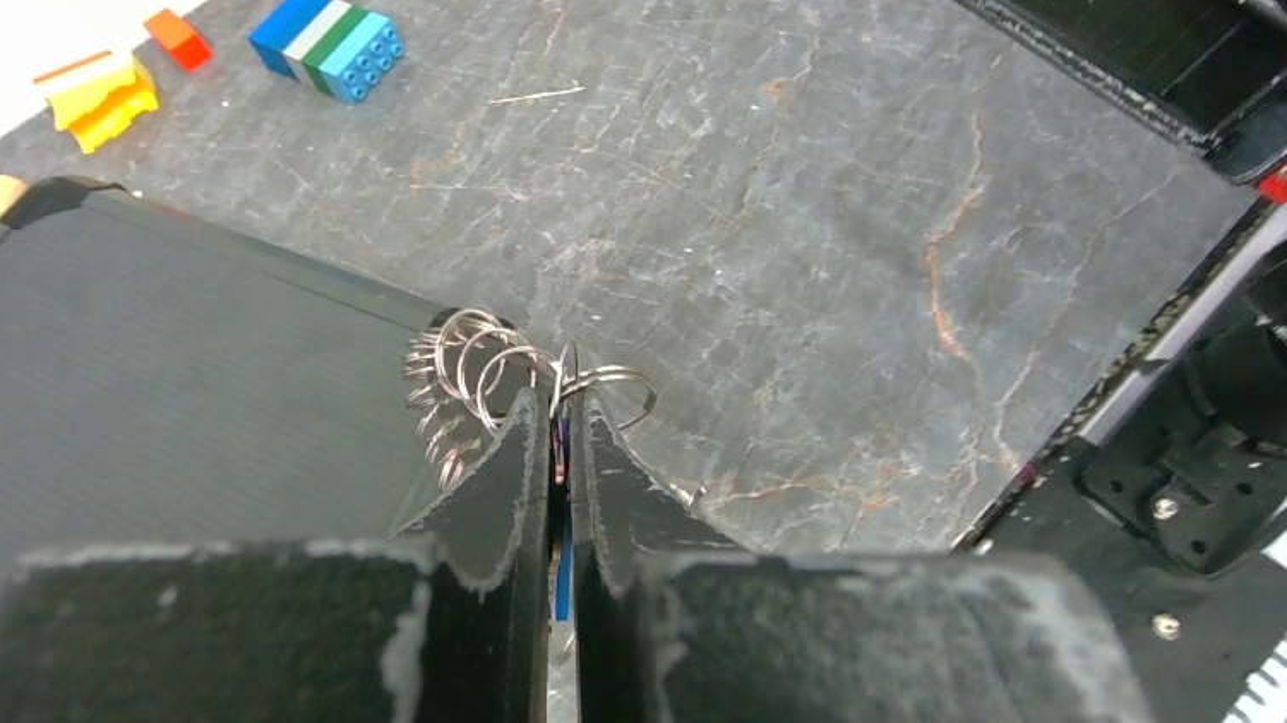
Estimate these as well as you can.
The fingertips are 264 millimeters off the work surface.
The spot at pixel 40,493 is 106 millimeters above the work surface.
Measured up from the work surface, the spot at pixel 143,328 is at 101 millimeters.
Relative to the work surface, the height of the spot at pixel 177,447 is 103 millimeters.
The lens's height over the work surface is 404 millimeters.
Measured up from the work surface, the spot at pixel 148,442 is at 103 millimeters.
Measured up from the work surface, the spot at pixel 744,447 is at 0 millimeters.
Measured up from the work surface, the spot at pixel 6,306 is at 103 millimeters.
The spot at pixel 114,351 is 102 millimeters above the work surface.
